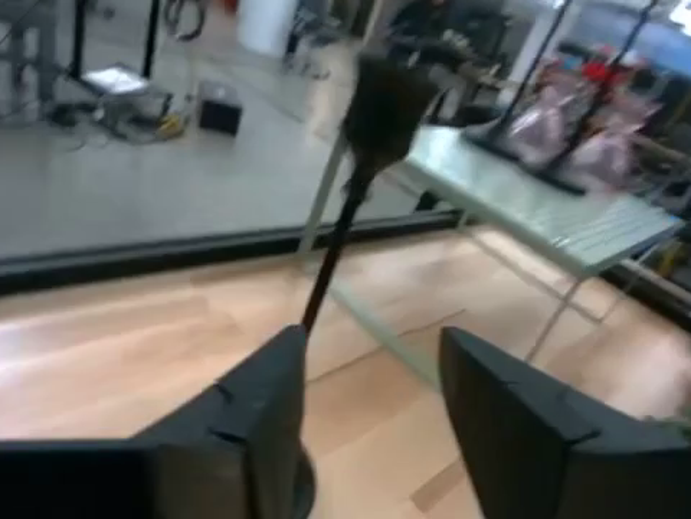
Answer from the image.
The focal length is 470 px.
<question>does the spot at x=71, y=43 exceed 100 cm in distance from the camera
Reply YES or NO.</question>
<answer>YES</answer>
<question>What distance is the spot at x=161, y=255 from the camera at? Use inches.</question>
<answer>around 13.6 in</answer>
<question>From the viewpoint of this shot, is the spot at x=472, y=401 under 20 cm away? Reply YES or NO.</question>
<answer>YES</answer>
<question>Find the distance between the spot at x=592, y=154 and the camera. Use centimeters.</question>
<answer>around 48.5 cm</answer>
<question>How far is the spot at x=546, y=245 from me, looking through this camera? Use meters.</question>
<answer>around 0.289 m</answer>
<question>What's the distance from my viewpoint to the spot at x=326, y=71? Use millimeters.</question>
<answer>around 4187 mm</answer>
